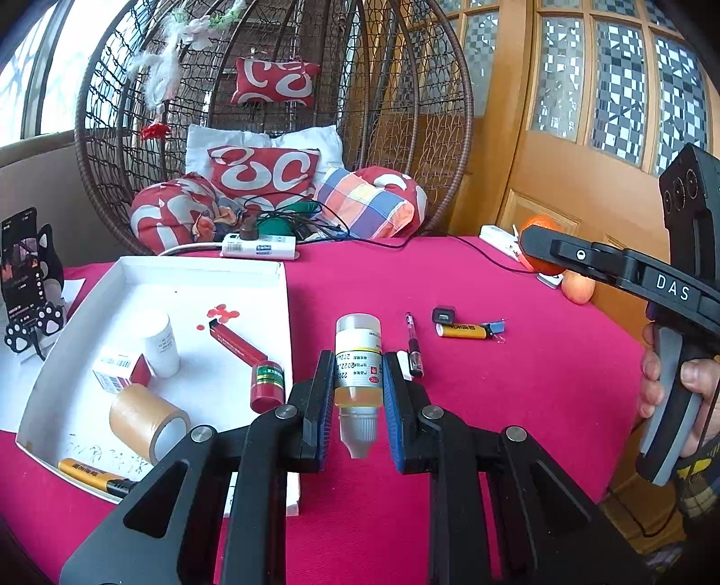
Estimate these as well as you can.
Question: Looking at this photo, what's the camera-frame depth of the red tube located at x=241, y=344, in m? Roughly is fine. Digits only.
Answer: 0.25

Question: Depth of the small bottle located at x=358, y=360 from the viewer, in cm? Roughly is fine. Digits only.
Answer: 11

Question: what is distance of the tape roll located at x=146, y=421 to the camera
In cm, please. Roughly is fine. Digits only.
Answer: 13

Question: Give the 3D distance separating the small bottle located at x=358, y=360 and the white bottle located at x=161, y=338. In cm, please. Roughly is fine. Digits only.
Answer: 18

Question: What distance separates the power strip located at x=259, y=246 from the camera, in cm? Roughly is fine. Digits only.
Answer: 42

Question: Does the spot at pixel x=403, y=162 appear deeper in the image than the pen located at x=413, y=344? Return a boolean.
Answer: true

